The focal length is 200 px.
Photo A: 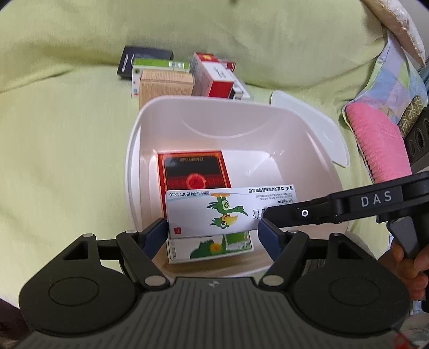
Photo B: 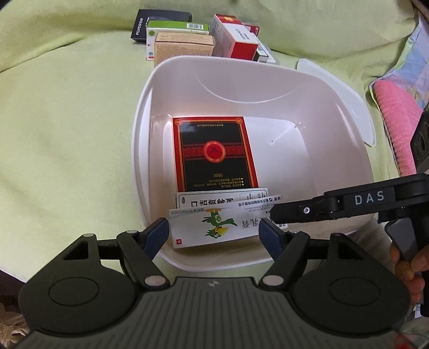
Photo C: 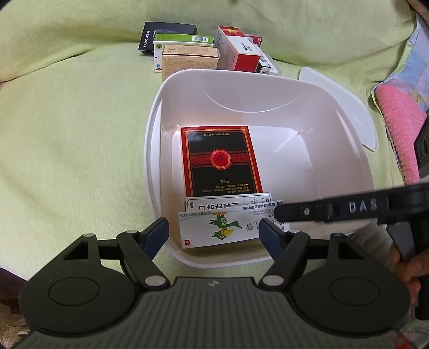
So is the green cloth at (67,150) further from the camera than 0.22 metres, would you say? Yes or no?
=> Yes
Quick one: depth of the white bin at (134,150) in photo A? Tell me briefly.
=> 0.210 metres, roughly.
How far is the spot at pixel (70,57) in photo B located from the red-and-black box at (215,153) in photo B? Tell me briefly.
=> Around 0.456 metres, point to point.
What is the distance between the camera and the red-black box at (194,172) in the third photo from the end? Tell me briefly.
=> 0.317 metres.
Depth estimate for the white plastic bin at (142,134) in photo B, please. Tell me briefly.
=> Approximately 0.177 metres.
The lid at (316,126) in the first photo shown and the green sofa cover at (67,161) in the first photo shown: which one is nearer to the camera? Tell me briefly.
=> It's the green sofa cover.
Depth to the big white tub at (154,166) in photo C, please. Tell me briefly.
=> It's roughly 0.188 metres from the lens.
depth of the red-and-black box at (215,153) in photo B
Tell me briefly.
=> That's 0.281 metres.
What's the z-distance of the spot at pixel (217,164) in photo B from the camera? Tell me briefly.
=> 0.277 metres from the camera.
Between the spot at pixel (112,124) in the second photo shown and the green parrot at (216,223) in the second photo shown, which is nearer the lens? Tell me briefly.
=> The nearer one is the green parrot at (216,223) in the second photo shown.
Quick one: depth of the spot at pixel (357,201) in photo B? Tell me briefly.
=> Maybe 0.106 metres.
